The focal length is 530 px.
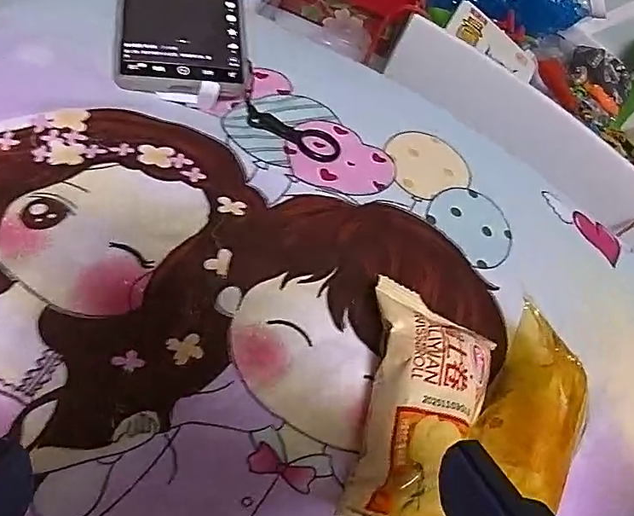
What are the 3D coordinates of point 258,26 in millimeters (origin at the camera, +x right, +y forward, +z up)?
(-37, 353, 168)

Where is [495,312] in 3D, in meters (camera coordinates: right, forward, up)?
(0.097, 0.271, -0.028)

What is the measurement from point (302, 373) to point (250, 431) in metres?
0.033

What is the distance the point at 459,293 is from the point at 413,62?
0.710 feet

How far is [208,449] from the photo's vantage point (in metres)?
0.176

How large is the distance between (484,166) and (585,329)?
0.126m

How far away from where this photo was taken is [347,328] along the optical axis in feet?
0.738

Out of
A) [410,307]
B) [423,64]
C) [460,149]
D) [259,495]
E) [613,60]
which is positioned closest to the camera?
[259,495]

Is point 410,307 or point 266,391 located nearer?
point 266,391

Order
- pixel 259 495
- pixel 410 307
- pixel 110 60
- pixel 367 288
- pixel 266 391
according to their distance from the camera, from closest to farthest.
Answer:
pixel 259 495
pixel 266 391
pixel 410 307
pixel 367 288
pixel 110 60

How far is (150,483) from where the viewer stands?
0.162 metres

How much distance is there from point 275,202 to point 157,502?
0.149 m

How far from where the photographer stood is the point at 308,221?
10.05 inches

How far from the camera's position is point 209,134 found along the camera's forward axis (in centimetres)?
26.3

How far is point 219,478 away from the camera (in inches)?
6.76

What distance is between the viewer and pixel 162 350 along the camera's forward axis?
18.9 centimetres

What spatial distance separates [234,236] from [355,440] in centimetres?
10.0

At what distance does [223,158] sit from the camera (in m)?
0.256

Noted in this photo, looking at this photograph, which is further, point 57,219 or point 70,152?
point 70,152

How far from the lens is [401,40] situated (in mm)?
390

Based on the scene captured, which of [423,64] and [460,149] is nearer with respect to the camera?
[460,149]

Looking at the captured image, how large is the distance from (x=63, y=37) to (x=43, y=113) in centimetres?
7.3

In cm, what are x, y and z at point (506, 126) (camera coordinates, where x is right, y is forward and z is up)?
(15.6, 39.8, 10.7)
